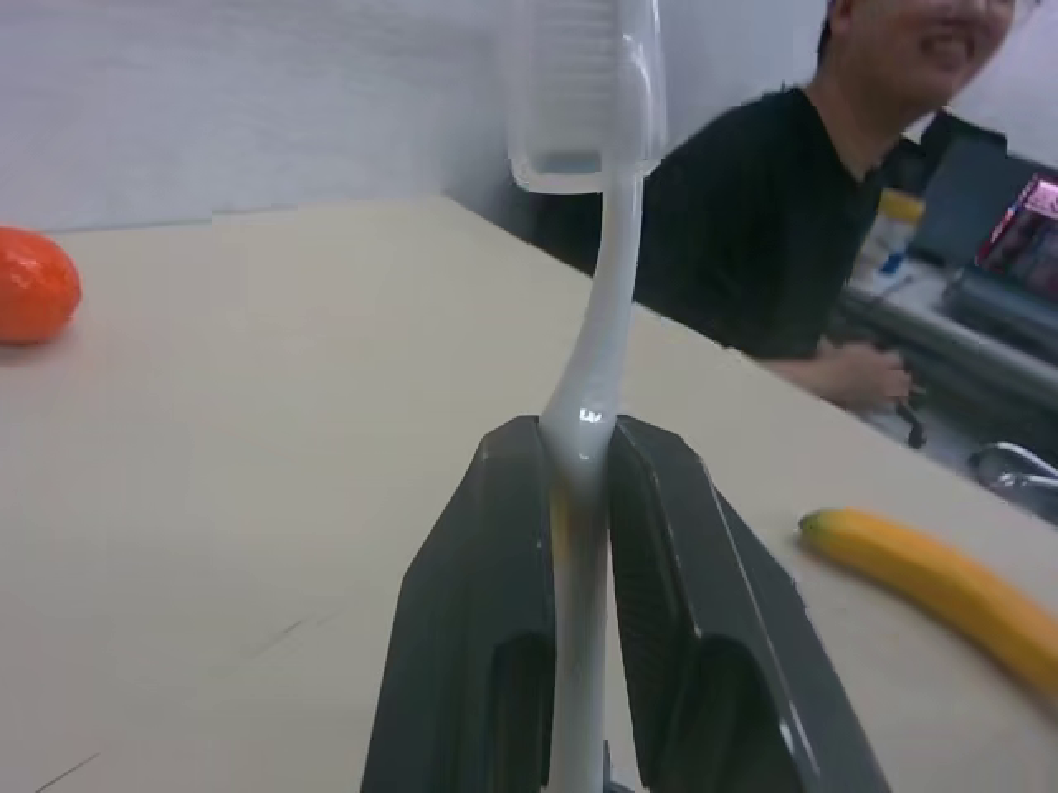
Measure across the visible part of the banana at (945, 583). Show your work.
Actual size ≈ 4.3 cm
Edges: (928, 613), (964, 554)
Apparent size = sqrt((964 - 928)^2 + (613 - 554)^2) = 69 px
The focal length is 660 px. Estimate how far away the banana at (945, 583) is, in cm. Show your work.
Depth = focal length * actual size / apparent size = 660 * 4.3 / 69 = 41.1 cm
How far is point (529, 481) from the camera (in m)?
0.074
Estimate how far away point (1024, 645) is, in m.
0.358
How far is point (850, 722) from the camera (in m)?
0.056
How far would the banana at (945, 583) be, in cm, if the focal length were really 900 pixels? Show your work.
Depth = focal length * actual size / apparent size = 900 * 4.3 / 69 = 56.1 cm
